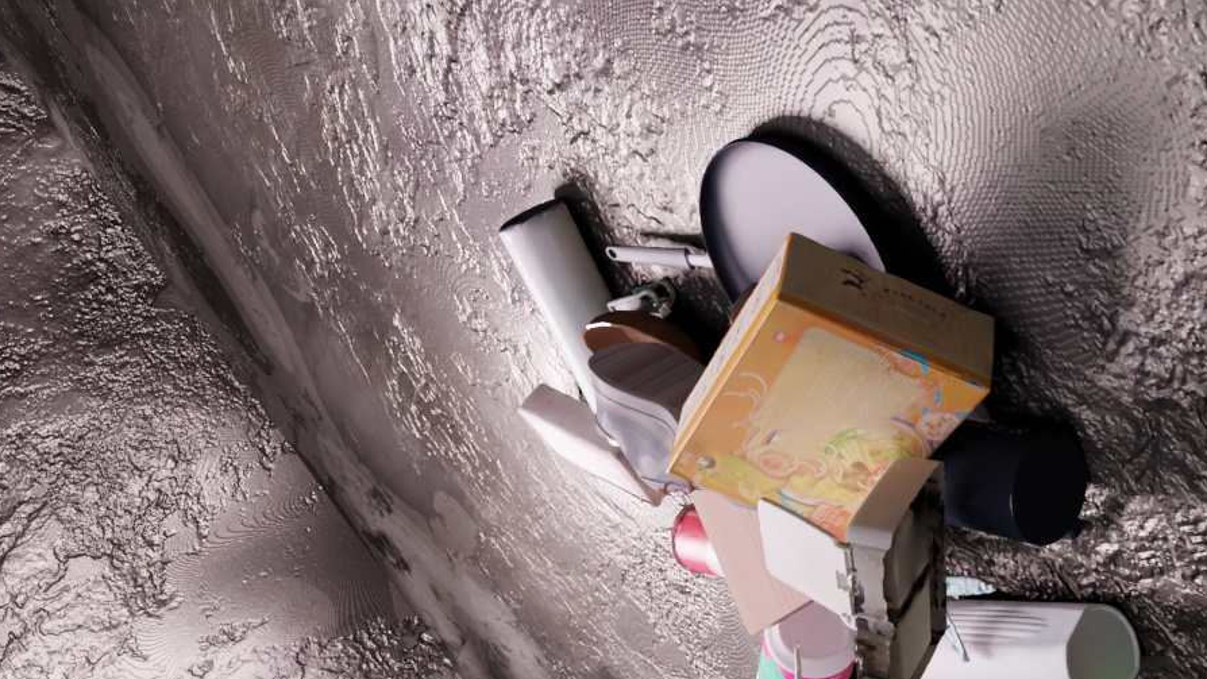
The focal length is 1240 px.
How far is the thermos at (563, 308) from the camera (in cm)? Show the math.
Edges: (502, 224), (594, 404)
Real size across the line of sight: about 18.8 cm
Size in the image = sqrt((594 - 502)^2 + (404 - 224)^2) = 202 px
Distance = focal length * real size / size in the image = 1240 * 18.8 / 202 = 115.4 cm
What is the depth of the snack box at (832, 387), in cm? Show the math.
Edges: (732, 319), (964, 420)
Real size across the line of sight: about 16.6 cm
Size in the image = sqrt((964 - 732)^2 + (420 - 319)^2) = 253 px
Distance = focal length * real size / size in the image = 1240 * 16.6 / 253 = 81.4 cm
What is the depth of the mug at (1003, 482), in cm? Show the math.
Edges: (945, 480), (1090, 480)
Real size across the line of sight: about 9.5 cm
Size in the image = 1090 - 945 = 145 px
Distance = focal length * real size / size in the image = 1240 * 9.5 / 145 = 81.2 cm
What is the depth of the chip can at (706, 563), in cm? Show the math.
Edges: (670, 532), (852, 583)
Real size across the line of sight: about 17.1 cm
Size in the image = sqrt((852 - 670)^2 + (583 - 532)^2) = 189 px
Distance = focal length * real size / size in the image = 1240 * 17.1 / 189 = 112.2 cm
